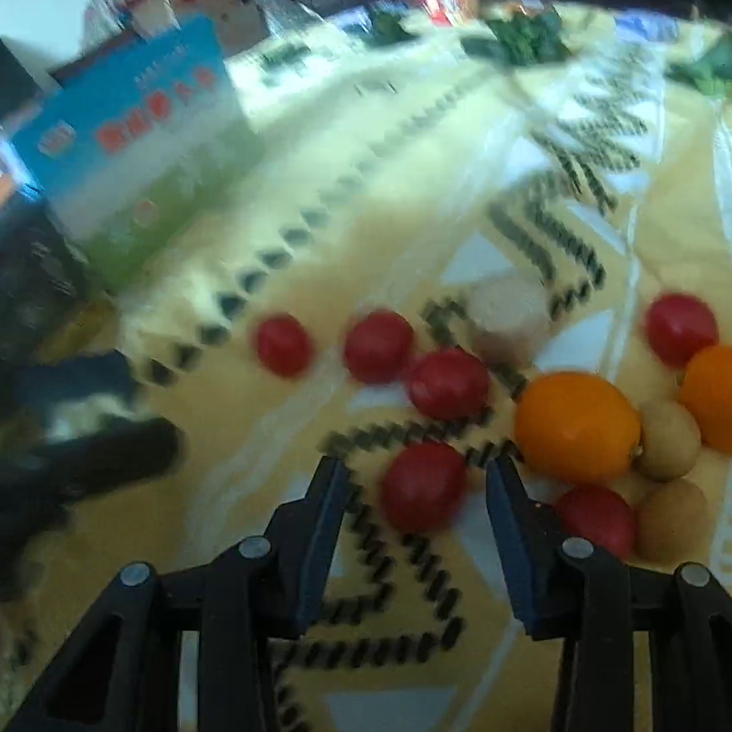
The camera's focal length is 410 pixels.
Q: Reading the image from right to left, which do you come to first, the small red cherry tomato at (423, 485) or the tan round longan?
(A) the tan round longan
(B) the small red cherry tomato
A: (A) the tan round longan
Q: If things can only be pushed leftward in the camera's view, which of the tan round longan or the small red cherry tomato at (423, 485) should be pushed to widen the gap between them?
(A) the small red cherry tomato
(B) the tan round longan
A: (A) the small red cherry tomato
